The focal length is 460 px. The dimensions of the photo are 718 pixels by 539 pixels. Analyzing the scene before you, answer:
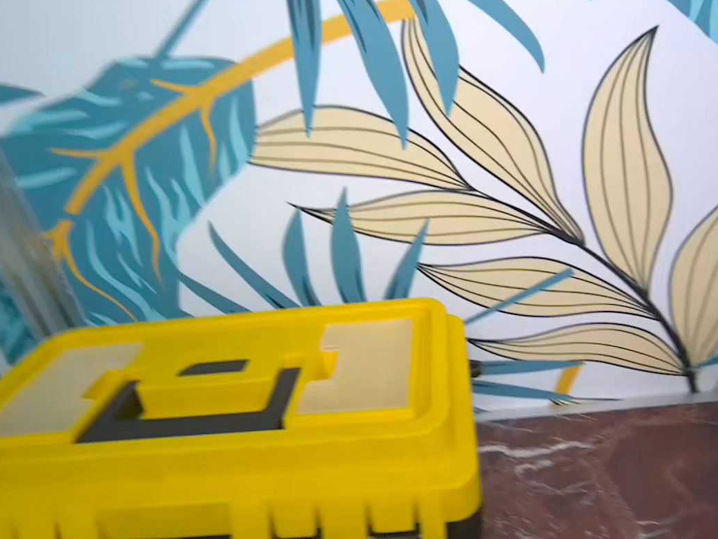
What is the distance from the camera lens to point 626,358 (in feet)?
1.549

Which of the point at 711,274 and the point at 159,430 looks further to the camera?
the point at 711,274

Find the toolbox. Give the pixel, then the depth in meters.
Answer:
(195, 457), 0.266 meters

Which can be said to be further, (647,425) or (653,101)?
(647,425)

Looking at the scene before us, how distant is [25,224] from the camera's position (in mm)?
485

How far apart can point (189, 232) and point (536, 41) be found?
1.158ft

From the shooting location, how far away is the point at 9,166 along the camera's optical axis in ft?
1.561

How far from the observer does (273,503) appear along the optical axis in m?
0.255

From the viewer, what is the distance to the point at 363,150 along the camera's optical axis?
1.410 ft

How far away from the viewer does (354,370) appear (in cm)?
30.6

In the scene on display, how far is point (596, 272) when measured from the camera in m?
0.442

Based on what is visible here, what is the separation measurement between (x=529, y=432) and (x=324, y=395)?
0.271 m

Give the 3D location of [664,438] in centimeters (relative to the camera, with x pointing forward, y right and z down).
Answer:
(41.0, 30.3, 15.7)

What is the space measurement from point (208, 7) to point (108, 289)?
276 mm

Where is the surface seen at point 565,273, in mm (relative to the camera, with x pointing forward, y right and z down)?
(446, 211, 4)

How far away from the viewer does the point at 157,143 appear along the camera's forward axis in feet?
1.480

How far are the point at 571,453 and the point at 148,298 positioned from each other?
0.455m

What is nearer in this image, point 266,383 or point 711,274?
point 266,383
